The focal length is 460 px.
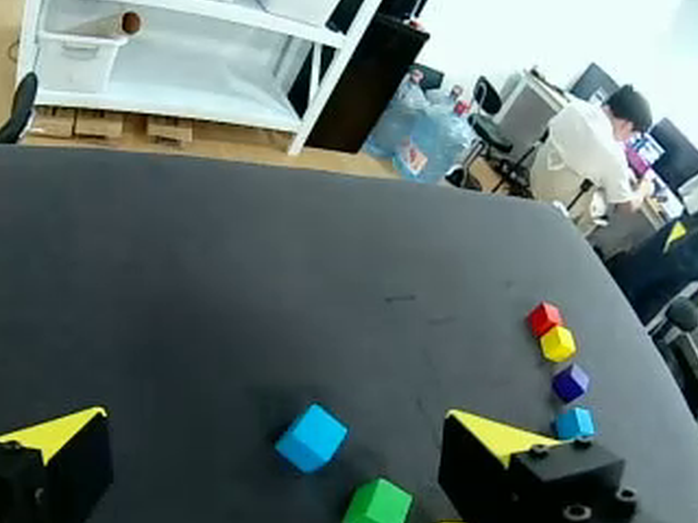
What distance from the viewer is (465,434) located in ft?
0.34

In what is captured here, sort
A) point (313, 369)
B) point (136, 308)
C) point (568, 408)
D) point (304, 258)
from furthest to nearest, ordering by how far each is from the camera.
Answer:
point (568, 408) → point (304, 258) → point (313, 369) → point (136, 308)

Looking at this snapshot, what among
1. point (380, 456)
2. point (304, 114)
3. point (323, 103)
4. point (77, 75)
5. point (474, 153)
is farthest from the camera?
point (474, 153)

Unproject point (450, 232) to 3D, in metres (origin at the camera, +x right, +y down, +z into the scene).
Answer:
(0.135, -0.038, 0.600)

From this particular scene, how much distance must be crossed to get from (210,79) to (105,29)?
0.60m

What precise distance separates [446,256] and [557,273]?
272mm

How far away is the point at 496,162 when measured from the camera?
2.86 metres

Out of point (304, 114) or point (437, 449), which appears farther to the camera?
point (304, 114)

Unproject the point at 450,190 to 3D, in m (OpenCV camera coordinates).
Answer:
(0.158, -0.107, 0.692)

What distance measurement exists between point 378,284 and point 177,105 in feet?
4.47

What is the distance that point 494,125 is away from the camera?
2.66 metres

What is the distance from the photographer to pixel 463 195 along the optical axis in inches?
27.68

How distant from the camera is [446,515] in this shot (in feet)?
1.04

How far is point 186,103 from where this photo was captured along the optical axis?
1.53 m

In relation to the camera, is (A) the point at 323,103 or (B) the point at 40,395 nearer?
(B) the point at 40,395

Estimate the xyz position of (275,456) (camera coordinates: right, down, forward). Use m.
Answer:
(-0.045, 0.131, 0.285)

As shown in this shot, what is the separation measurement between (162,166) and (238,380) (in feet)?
0.75

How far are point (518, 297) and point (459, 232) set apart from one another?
11.9cm

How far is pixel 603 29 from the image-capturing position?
9.407ft

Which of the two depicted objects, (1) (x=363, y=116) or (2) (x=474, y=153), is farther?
(2) (x=474, y=153)

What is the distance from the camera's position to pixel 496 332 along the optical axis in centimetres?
50.8

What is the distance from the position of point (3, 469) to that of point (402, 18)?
209.2 centimetres

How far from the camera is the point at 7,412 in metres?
0.20
